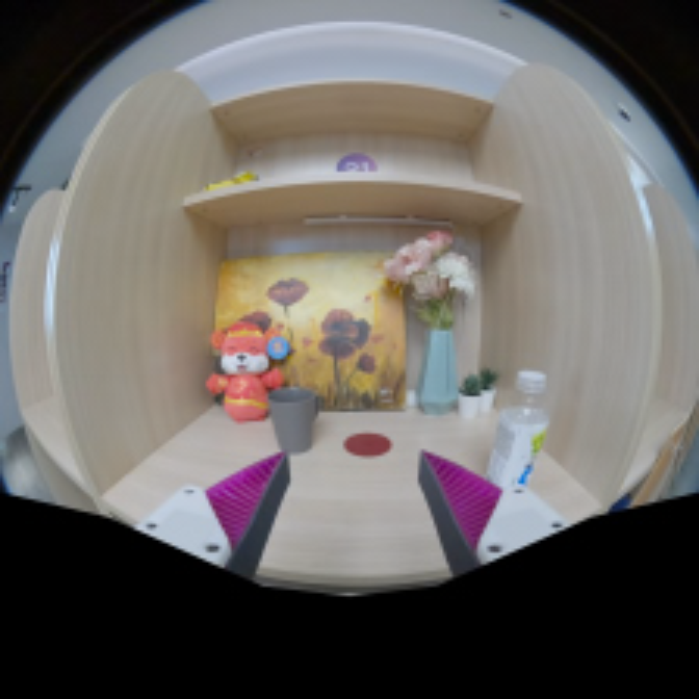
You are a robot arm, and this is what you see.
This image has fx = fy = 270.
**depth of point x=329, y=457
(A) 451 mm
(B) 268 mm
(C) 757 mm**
A

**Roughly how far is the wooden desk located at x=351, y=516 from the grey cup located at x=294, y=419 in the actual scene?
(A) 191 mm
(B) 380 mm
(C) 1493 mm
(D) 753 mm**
A

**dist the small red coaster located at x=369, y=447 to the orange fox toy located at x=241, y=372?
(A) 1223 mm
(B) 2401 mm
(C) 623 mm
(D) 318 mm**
D

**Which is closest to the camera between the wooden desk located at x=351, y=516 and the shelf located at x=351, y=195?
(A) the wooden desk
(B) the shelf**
A

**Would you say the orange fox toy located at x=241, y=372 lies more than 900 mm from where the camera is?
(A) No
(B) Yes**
A

